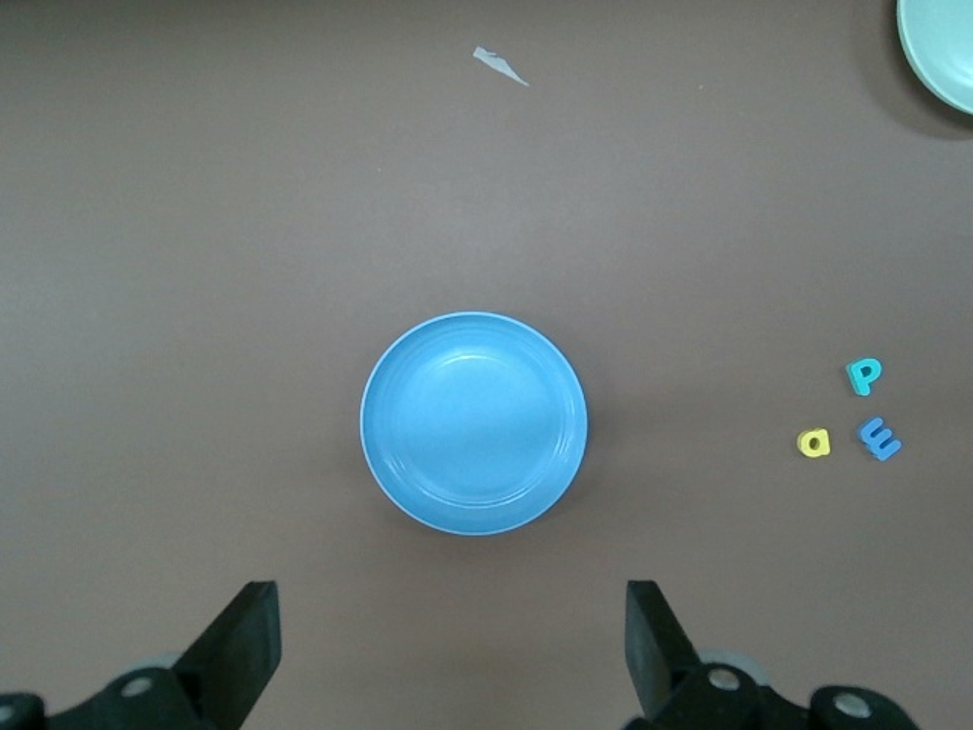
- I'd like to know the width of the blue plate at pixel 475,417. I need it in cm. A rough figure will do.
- 20 cm
